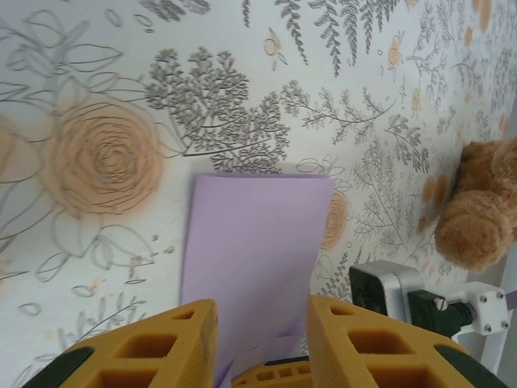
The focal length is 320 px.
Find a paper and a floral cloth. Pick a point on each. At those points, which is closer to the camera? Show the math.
Paper: pixel (257, 226), depth: about 16.6 cm
Floral cloth: pixel (130, 96), depth: about 11.2 cm
Compare the depths: 11.2 < 16.6
Answer: floral cloth
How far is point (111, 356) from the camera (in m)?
0.062
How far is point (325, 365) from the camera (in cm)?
7.3
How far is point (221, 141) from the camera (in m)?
0.142
